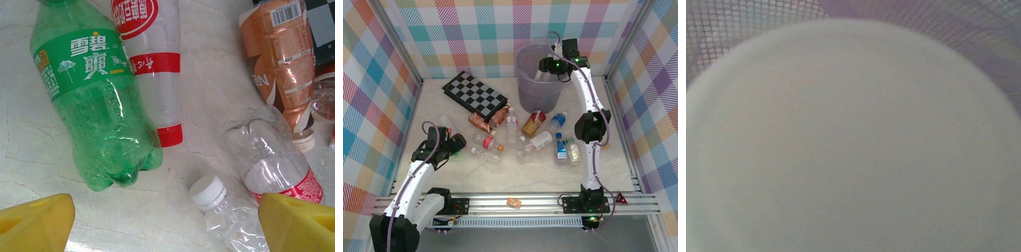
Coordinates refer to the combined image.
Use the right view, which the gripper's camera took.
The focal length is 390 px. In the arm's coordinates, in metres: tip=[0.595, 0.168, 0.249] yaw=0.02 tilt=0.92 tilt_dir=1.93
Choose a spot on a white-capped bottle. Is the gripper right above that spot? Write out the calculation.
White-capped bottle: pixel (847, 183)
Going straight down, the gripper lands at: (828, 241)
Offset right in the image ~ 0.019 m
Offset up in the image ~ 0.007 m
Image right, in the arm's axes = (cos(yaw), sin(yaw)) = (cos(0.02), sin(0.02)) = (1.000, 0.020)
Image up, in the arm's axes = (-sin(yaw), cos(yaw)) = (-0.020, 1.000)
Move = offset right * image right + offset up * image up = 0.019 * (1.000, 0.020) + 0.007 * (-0.020, 1.000) = (0.019, 0.007) m
New position = tip + move = (0.595, 0.168) + (0.019, 0.007) = (0.614, 0.175) m
Distance to move = sqrt(0.019**2 + 0.007**2) = 0.02025 m
Lined up (within 0.02 m)? 0.02025 >= 0.02, so no
